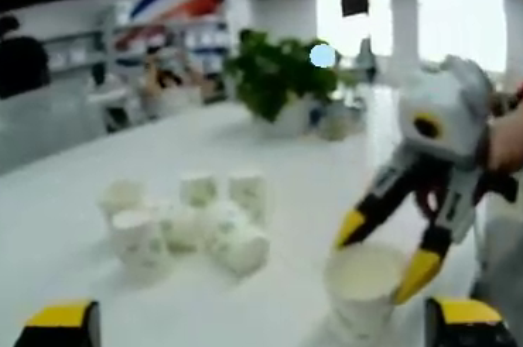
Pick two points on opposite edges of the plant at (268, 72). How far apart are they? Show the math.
Real span: about 21.6 cm
Edge pixels: (236, 88), (308, 54)
Span in pixels = sqrt((308 - 236)^2 + (88 - 54)^2) = 80 px
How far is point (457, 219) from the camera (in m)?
0.198
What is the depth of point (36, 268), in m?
0.357
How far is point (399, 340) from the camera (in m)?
0.237
